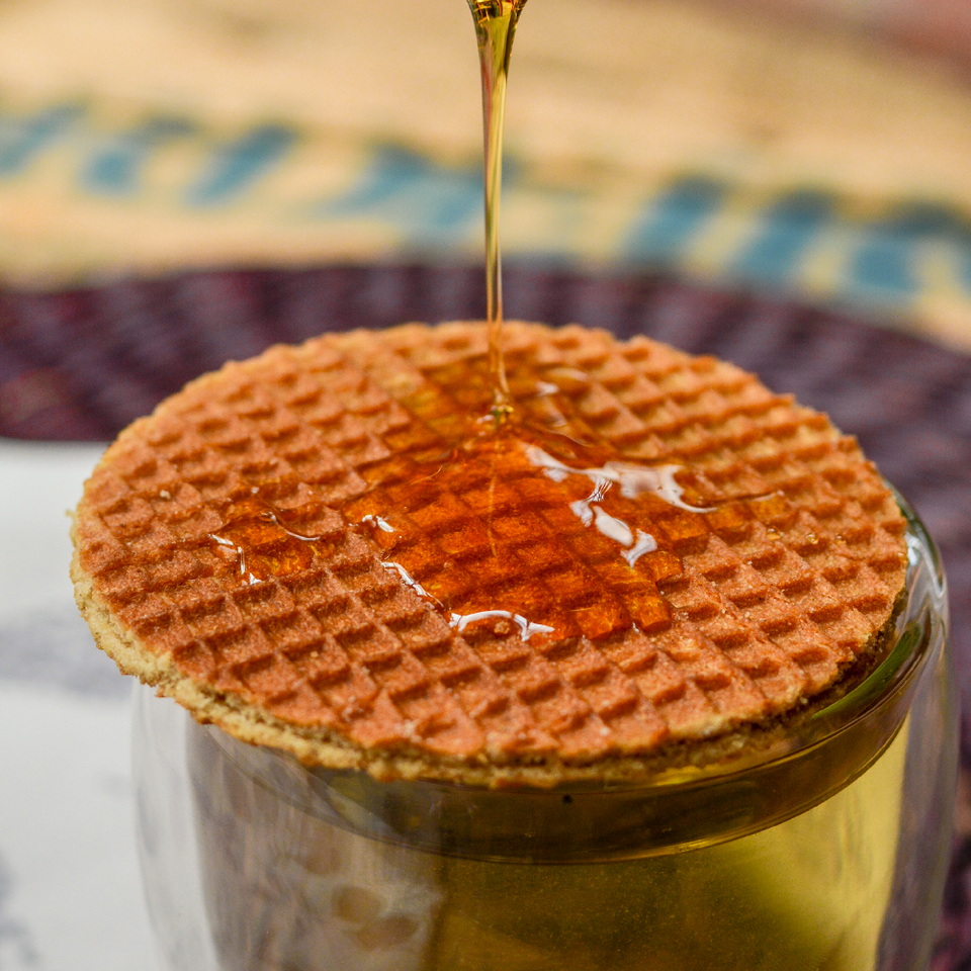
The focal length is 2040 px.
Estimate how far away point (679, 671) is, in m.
0.211
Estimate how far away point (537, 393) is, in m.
0.250
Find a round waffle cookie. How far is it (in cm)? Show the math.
Location: (484, 553)
Edge pixels: (78, 547), (903, 559)
Span in pixels = sqrt((903 - 78)^2 + (559 - 547)^2) = 825 px
Actual span ≈ 9.0 cm
Distance from the camera = focal length * actual span / span in pixels = 2040 * 9.0 / 825 = 22.3 cm
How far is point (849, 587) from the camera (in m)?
0.223
